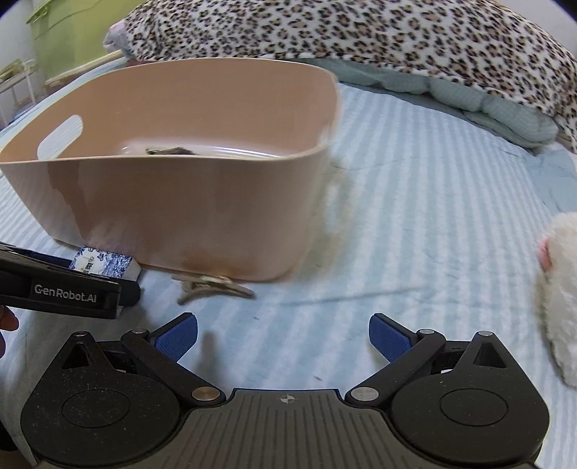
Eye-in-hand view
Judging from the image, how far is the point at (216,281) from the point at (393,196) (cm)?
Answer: Straight line: 19.9cm.
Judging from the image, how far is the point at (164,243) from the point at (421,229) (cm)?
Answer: Straight line: 22.1cm.
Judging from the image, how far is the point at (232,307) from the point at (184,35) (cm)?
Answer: Straight line: 77.6cm.
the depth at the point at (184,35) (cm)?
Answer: Estimated at 52.8cm.
